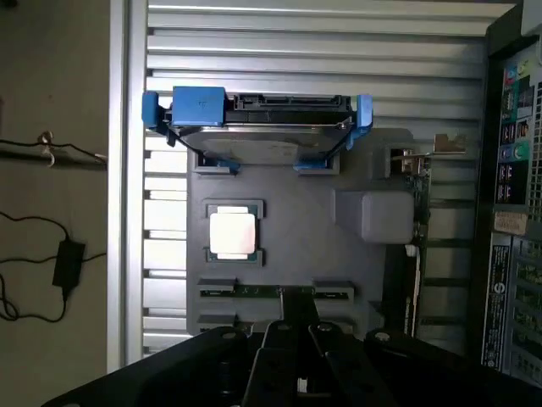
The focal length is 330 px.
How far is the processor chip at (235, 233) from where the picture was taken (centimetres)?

30.9 cm

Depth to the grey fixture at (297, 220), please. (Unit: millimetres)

321 mm

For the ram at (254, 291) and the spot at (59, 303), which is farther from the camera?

the spot at (59, 303)

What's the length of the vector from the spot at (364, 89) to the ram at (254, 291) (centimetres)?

22.3 cm

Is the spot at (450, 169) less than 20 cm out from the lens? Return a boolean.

false

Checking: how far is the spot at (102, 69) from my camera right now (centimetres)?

116.7 cm

